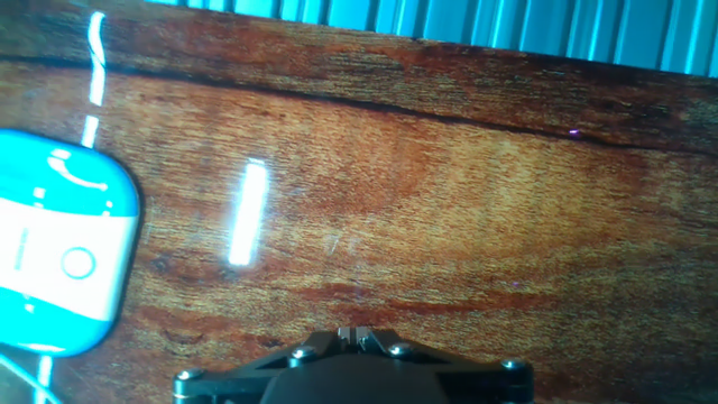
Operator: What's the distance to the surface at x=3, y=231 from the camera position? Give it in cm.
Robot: 40.2
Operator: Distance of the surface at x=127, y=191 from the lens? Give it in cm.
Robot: 41.3
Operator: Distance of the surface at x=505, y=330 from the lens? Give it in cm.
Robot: 42.2
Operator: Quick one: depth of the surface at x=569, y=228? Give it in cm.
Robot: 41.9
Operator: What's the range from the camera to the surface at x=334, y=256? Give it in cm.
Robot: 42.8
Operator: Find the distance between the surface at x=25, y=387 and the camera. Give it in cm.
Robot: 43.9
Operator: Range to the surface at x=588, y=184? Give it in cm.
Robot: 41.7
